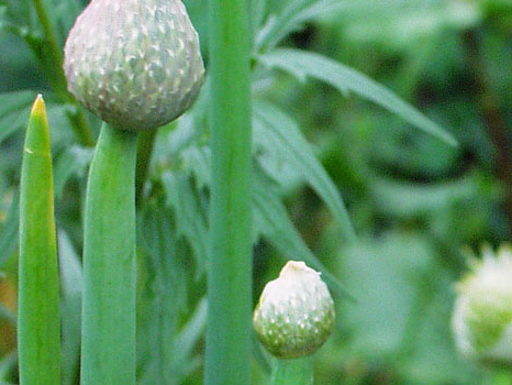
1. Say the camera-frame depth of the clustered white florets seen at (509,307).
Its depth is about 56.1 cm.
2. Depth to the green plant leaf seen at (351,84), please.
I'd say 45.1 cm.
